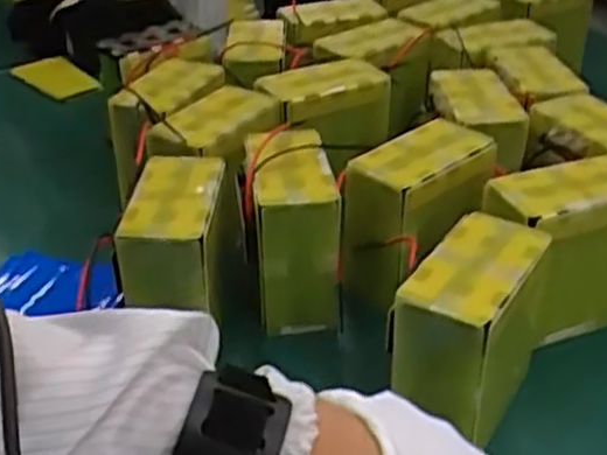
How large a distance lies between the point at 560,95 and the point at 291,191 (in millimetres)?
353

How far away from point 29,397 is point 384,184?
1.562ft

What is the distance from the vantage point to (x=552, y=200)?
71.6cm

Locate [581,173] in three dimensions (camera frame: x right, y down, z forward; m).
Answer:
(0.249, -0.049, 0.745)

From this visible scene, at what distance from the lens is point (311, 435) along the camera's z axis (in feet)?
0.97

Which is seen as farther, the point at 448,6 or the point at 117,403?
the point at 448,6

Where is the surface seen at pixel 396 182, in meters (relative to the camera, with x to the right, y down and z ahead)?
(0.083, -0.040, 0.742)

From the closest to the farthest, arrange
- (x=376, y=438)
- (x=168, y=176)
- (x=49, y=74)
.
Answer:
1. (x=376, y=438)
2. (x=168, y=176)
3. (x=49, y=74)

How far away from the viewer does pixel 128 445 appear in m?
0.28

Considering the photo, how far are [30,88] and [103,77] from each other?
18.9cm

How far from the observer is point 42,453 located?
11.07 inches

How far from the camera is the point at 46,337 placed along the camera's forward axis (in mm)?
316

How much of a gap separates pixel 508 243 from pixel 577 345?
17.9cm

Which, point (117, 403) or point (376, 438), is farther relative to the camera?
point (376, 438)

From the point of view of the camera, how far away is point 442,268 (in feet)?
2.04

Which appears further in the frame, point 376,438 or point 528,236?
point 528,236

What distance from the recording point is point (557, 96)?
0.90m

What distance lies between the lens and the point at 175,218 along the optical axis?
2.255 ft

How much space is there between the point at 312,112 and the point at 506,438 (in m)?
0.41

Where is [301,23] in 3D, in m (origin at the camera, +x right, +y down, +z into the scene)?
(-0.002, -0.278, 1.130)

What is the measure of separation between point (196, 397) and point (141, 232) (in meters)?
0.40

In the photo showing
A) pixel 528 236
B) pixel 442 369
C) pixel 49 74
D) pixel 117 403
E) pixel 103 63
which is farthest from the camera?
pixel 49 74

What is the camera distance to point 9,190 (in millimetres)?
1013
